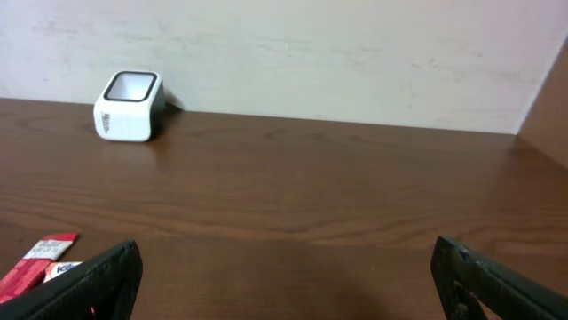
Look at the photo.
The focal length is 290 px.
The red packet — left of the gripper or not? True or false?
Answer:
True
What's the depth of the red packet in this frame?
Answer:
It's roughly 24.8 cm from the lens.
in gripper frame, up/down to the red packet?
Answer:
Approximately 12.5 cm down.
